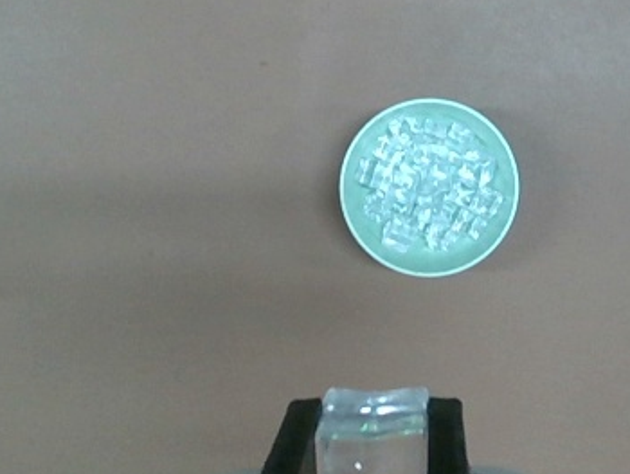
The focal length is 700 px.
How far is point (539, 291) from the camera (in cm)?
58.5
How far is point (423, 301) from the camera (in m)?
0.59
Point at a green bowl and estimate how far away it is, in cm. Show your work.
Location: (429, 186)
Endpoints: (339, 188), (519, 188)
Size in pixels = 519 − 339 = 180 px
Real size ≈ 13.8 cm
Distance from the camera = focal length × real size / size in pixels = 700 × 13.8 / 180 = 53.7 cm
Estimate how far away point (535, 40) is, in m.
0.56
